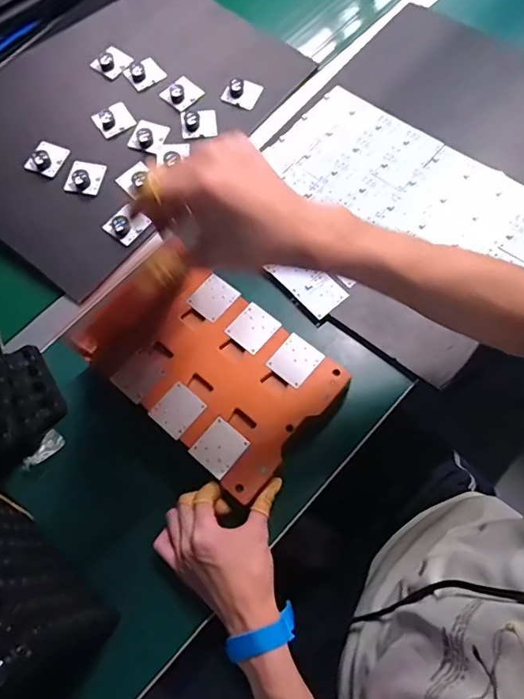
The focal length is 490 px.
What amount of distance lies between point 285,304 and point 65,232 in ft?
0.991

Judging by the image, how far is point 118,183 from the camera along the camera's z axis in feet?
2.127

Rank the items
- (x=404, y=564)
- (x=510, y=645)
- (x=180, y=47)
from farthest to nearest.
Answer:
(x=180, y=47)
(x=404, y=564)
(x=510, y=645)

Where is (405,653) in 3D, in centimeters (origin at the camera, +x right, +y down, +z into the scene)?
(11.6, 24.6, 39.9)

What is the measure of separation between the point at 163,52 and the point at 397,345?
0.539 meters

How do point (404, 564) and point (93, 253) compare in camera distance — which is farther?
point (93, 253)

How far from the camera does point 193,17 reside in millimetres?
697

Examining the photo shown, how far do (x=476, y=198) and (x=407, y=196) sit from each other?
0.271ft

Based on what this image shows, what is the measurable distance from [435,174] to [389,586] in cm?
48.8

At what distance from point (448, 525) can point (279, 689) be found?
10.04 inches

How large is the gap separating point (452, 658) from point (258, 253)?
311mm

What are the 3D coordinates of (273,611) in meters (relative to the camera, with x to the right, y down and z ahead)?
(0.011, 0.232, 0.437)

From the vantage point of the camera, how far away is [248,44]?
69.4cm

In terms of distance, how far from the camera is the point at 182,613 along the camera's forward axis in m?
0.483

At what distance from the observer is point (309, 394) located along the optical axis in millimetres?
506

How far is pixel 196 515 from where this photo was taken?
1.498 feet

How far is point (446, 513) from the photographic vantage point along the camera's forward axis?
0.581 metres

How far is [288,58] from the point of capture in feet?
2.319

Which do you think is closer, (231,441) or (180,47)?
(231,441)

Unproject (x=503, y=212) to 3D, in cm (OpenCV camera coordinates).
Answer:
(28.8, -16.3, 58.0)

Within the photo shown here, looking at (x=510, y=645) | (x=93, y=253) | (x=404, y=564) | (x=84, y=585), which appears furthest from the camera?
(x=93, y=253)

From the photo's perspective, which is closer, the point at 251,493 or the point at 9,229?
the point at 251,493

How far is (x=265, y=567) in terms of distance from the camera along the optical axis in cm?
44.9
